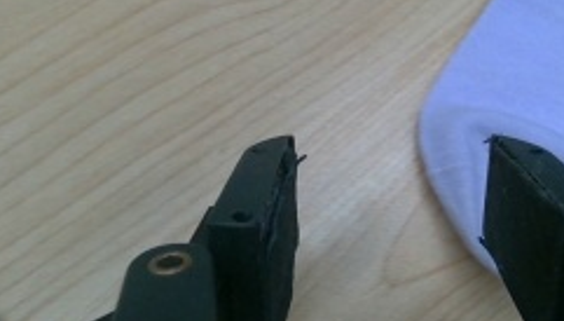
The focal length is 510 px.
Q1. How far back from the lens is pixel (x=246, y=3), in cm? Round it. Spell it out.
A1. seventeen centimetres

Q2. Camera distance of pixel (x=235, y=244), in cm? Round it. Spell it out.
A2. seven centimetres

Q3. what depth is pixel (x=370, y=167) at
Answer in cm. Round it. Spell it out.
A3. fifteen centimetres

Q4. distance camera pixel (x=455, y=83)
Answer in cm. Round it. Spell it out.
A4. fifteen centimetres

